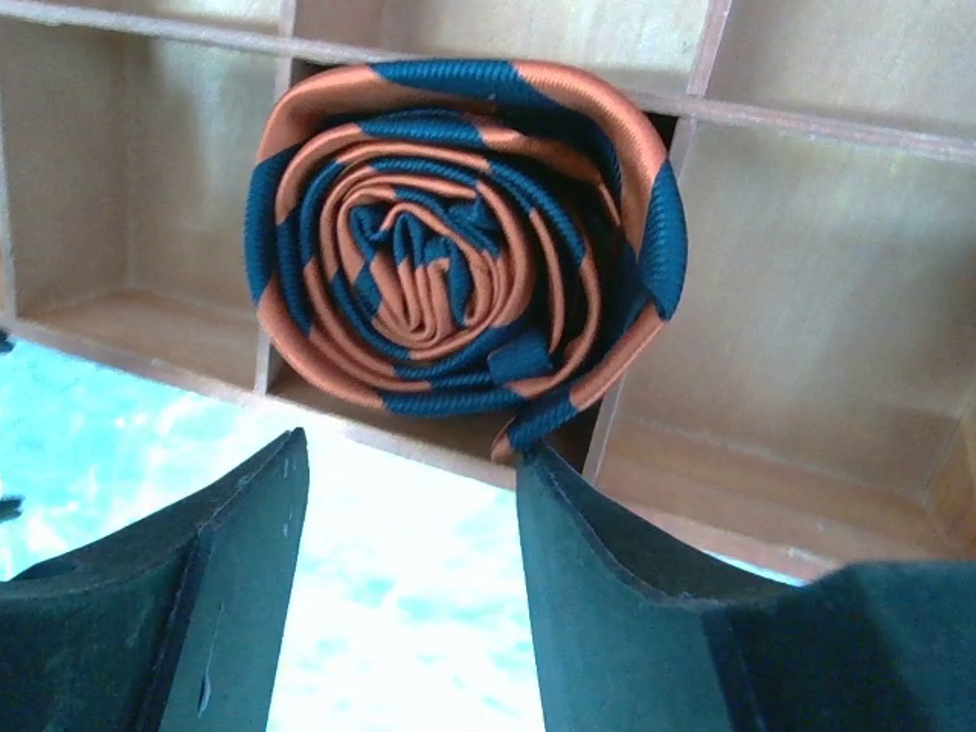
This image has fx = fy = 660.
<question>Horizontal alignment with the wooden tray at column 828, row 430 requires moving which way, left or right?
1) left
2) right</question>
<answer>2</answer>
